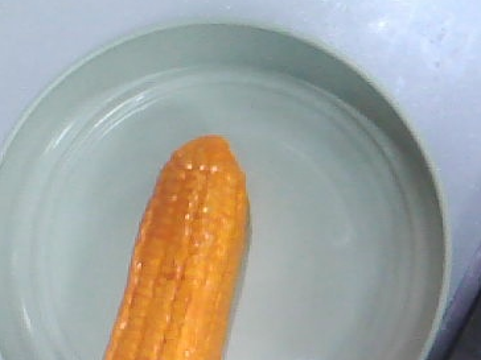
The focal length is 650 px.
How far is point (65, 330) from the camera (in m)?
0.288
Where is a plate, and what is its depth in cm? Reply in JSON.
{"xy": [342, 293], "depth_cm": 28.3}
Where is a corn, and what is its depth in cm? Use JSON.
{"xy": [169, 330], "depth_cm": 24.9}
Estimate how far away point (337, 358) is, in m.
0.281
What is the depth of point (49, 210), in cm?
29.0
